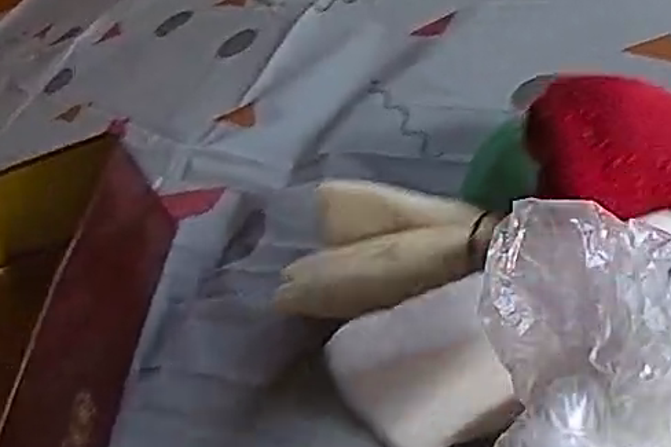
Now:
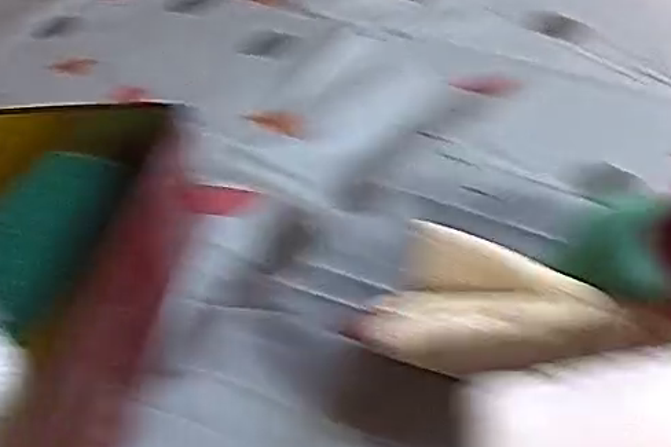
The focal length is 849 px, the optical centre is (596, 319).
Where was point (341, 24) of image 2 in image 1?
[301, 5]
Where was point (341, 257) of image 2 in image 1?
[282, 231]
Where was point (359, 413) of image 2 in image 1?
[296, 376]
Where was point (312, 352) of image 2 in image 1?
[256, 327]
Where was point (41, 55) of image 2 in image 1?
[47, 110]
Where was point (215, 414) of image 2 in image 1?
[177, 403]
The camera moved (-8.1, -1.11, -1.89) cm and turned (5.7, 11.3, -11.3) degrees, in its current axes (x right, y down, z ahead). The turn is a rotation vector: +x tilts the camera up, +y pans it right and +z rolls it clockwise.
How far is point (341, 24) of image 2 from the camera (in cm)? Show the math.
In image 1: (301, 5)
Lens distortion: too large to triangulate
Estimated depth ≈ 46.4 cm
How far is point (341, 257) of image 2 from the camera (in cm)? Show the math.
In image 1: (282, 231)
Lens distortion: too large to triangulate
Estimated depth ≈ 31.8 cm
